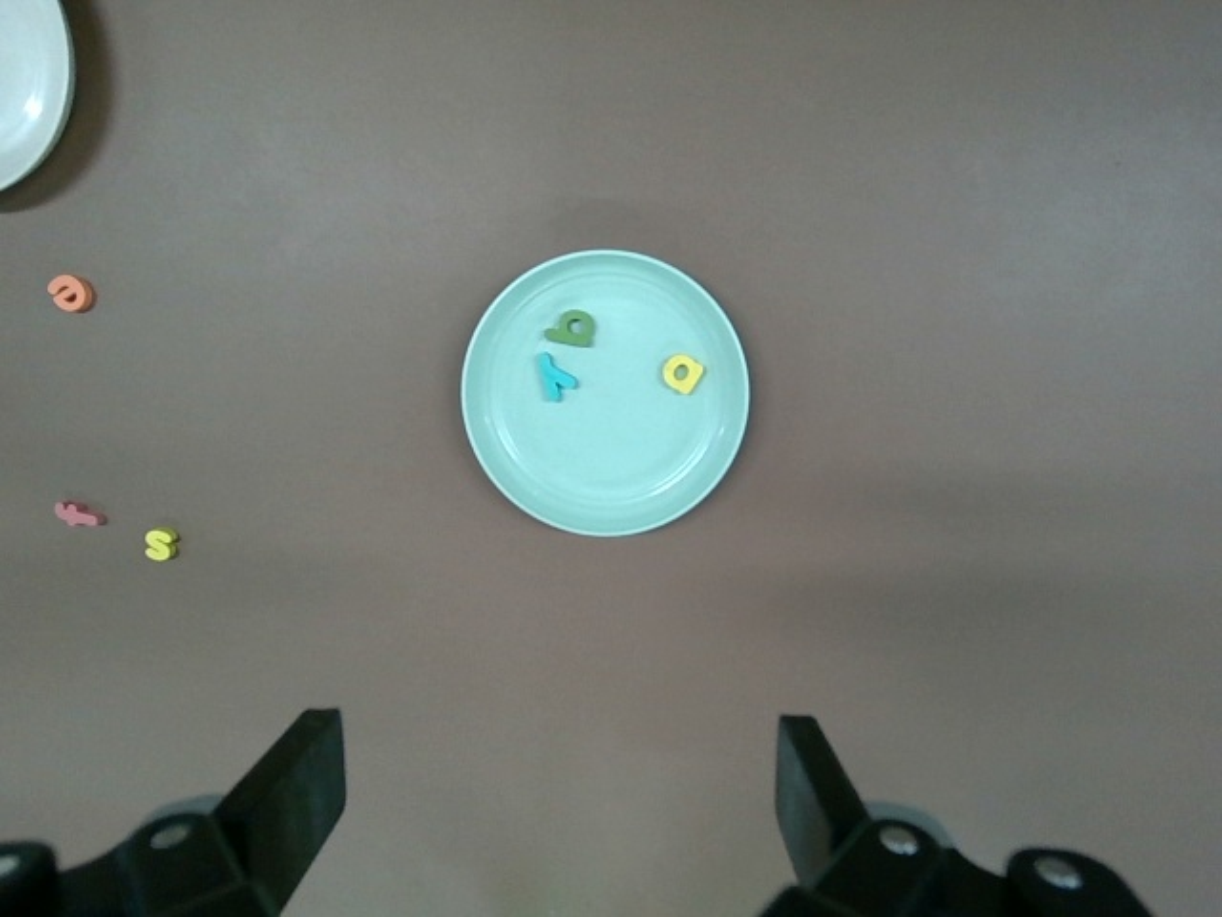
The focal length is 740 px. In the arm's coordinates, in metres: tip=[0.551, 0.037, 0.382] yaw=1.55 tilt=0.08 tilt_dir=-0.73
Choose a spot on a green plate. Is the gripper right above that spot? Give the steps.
Green plate: at (611, 461)
Going straight down, the gripper lands at: (622, 451)
Gap right in the image ≈ -0.008 m
Gap up in the image ≈ -0.007 m
Image right, in the arm's axes = (cos(yaw), sin(yaw)) = (cos(1.55), sin(1.55)) = (0.021, 1.000)
Image up, in the arm's axes = (-sin(yaw), cos(yaw)) = (-1.000, 0.021)
Move = gap right * image right + gap up * image up = -0.008 * (0.021, 1.000) + (-0.007) * (-1.000, 0.021) = (0.007, -0.008) m
New position = tip + move = (0.551, 0.037) + (0.007, -0.008) = (0.558, 0.029) m
Length of the move = sqrt(0.007^2 + (-0.008)^2) = 0.011 m
Lined up (within 0.02 m)? 0.011 < 0.02, so yes
